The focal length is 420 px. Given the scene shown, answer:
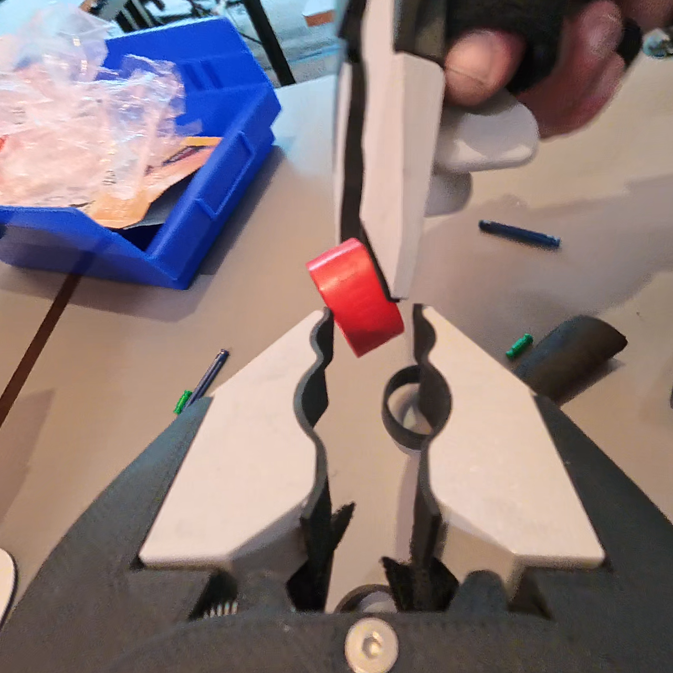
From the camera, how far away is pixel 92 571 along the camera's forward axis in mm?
63

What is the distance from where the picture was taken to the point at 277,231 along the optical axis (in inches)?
14.47

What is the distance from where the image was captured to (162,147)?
1.300 feet

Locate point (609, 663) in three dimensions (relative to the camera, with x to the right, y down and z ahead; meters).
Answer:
(0.031, 0.037, 0.043)

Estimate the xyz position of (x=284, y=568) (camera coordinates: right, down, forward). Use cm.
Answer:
(-0.8, 3.9, 7.0)

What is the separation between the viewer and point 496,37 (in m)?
0.118

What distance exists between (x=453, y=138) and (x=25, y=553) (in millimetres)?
349

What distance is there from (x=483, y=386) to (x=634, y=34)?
0.162 metres

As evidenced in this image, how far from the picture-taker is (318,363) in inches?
4.13

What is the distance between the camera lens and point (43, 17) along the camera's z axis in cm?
34.6

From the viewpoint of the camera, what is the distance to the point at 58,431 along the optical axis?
1.107 ft

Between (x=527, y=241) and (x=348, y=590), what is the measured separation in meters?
0.233

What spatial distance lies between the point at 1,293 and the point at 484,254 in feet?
1.566

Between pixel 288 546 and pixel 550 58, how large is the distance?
0.148 metres

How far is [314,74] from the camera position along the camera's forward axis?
240.7cm

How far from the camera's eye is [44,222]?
0.318 meters

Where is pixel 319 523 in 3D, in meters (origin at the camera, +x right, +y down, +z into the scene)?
(-0.002, 0.033, 0.073)

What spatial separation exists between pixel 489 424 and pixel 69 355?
390 millimetres
